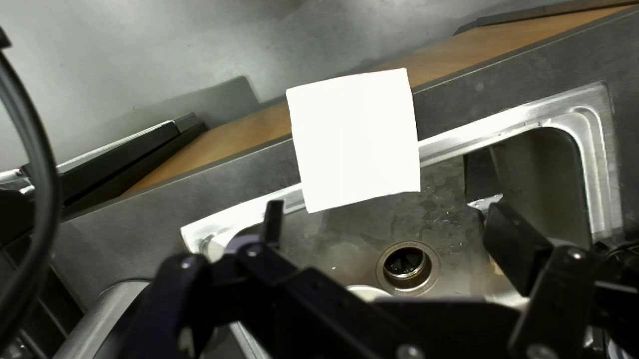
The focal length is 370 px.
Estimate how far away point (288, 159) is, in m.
0.445
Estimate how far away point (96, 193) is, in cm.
61.4
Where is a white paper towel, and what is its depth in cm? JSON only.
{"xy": [351, 110], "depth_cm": 42.5}
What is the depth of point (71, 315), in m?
0.496
